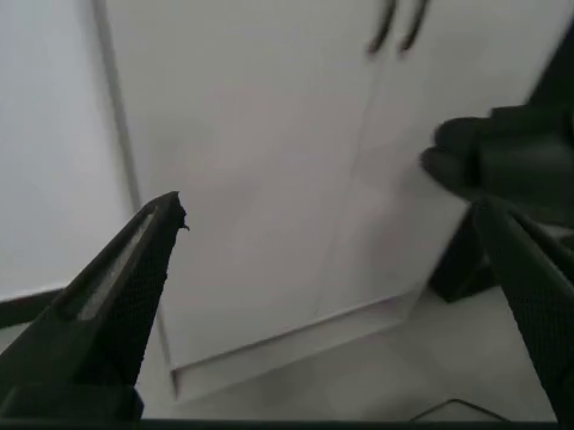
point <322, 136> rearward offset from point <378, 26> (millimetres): 47
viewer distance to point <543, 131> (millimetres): 249
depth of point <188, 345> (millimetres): 465
